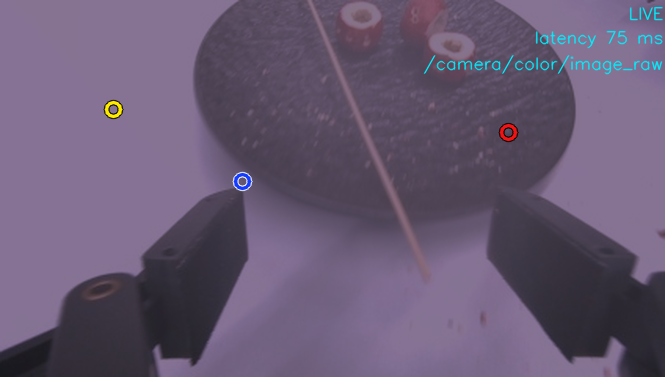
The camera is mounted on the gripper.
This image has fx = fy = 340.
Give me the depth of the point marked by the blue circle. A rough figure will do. I'd estimate 17 centimeters.
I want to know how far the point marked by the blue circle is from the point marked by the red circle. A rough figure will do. The distance is about 14 centimeters.
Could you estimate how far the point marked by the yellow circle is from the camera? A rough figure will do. Its depth is about 19 centimeters.
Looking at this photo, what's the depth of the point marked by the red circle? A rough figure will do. 18 centimeters from the camera.
